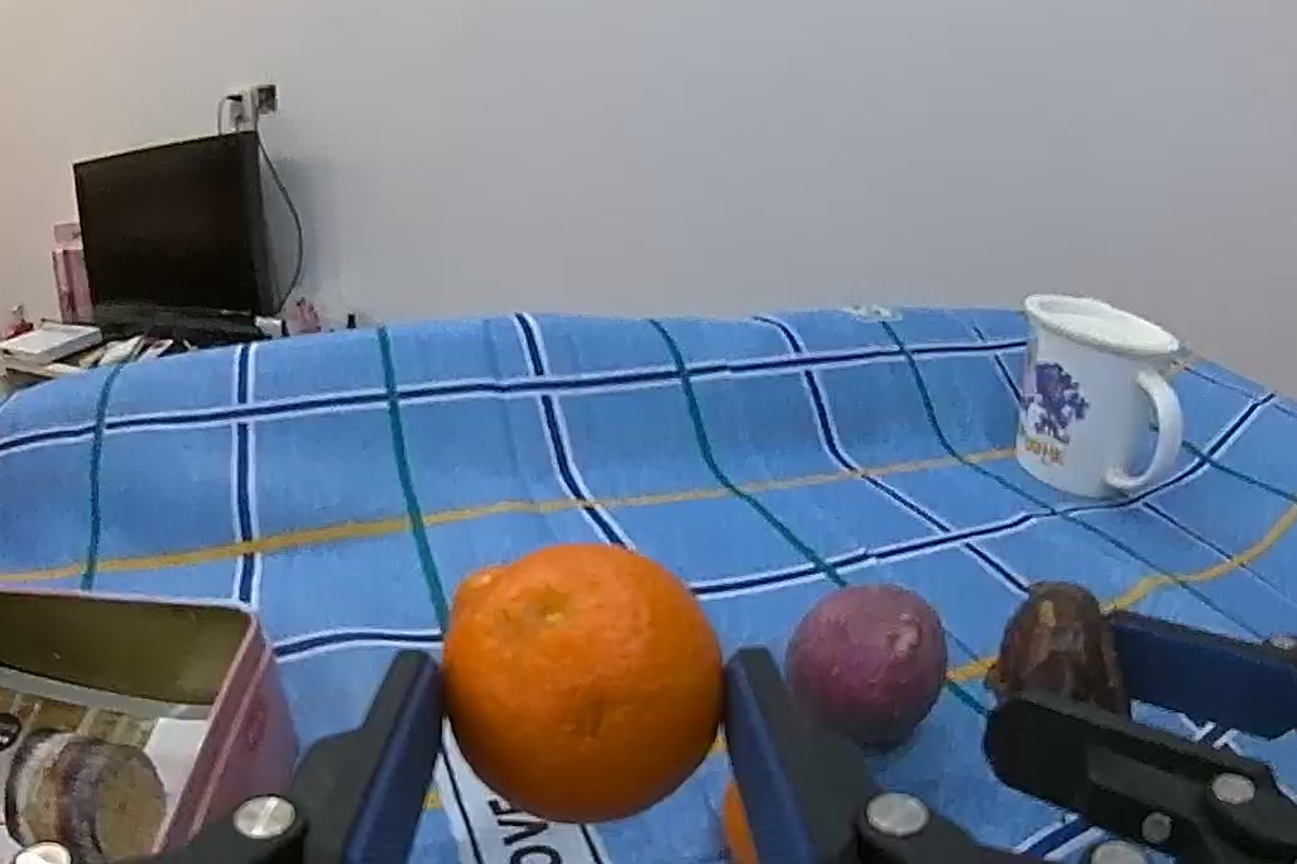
Q1. If you use the dark round fruit located at (866, 657) as a reference, is the orange located at (579, 657) on the left or the right in the photo?
A1. left

Q2. Is the width of the orange located at (579, 657) under 8.7 centimetres?
A2. Yes

Q3. to bring the orange located at (579, 657) to the dark round fruit located at (866, 657), closer to camera or farther from camera?
A3. farther

